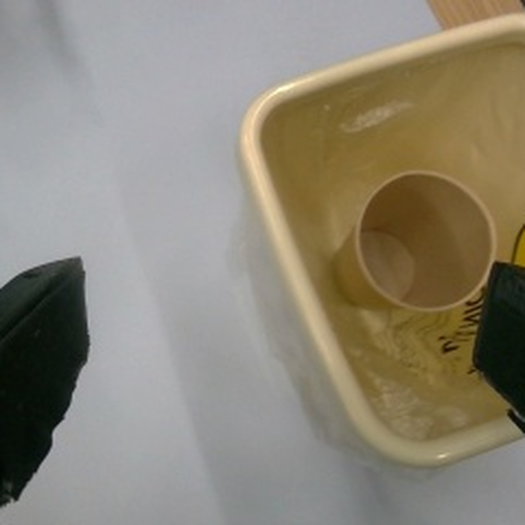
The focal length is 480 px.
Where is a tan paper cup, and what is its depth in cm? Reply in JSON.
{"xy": [416, 257], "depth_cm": 31.6}
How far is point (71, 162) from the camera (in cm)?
34.2
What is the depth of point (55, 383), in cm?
8.0
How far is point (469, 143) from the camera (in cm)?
26.9
